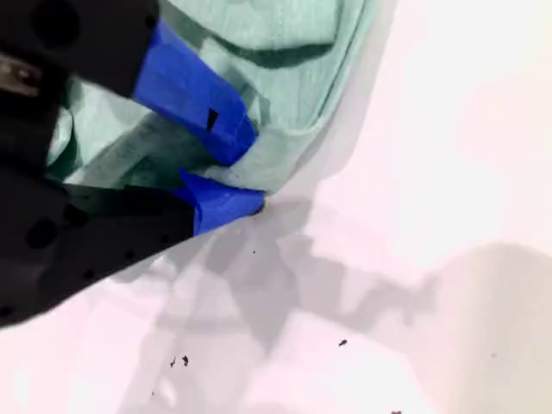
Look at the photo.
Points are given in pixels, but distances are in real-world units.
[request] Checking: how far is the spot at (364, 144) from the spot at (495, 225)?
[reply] Roughly 0.044 m.
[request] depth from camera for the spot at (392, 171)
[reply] Roughly 0.112 m.
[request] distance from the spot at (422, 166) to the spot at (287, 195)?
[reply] Roughly 0.049 m.
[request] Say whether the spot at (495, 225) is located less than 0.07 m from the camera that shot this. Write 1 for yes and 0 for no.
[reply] 0
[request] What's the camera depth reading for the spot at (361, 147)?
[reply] Roughly 0.117 m.
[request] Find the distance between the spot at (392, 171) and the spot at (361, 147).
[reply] Roughly 0.013 m.
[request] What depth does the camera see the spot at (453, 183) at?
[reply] Roughly 0.103 m.
